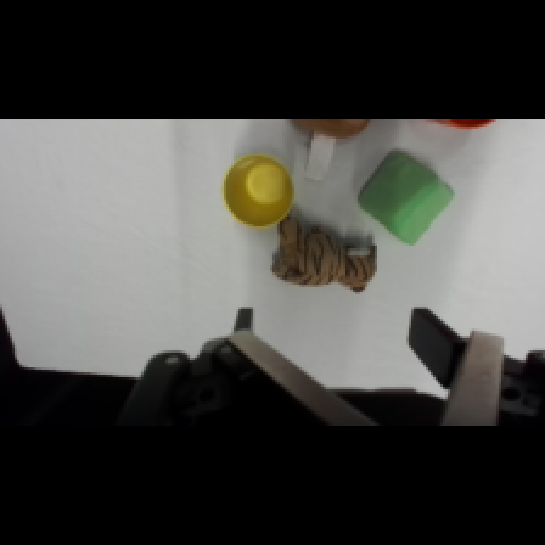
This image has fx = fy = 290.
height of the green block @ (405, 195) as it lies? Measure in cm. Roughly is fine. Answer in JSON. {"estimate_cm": 5}
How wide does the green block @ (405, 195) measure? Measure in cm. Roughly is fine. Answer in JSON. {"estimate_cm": 10}
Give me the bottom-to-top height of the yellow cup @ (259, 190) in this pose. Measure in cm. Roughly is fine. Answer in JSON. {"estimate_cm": 6}
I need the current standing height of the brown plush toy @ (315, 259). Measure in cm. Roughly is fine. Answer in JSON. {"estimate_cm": 8}
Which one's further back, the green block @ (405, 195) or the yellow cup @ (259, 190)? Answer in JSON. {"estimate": "yellow cup"}
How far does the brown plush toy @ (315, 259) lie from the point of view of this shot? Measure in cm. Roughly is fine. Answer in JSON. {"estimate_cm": 35}
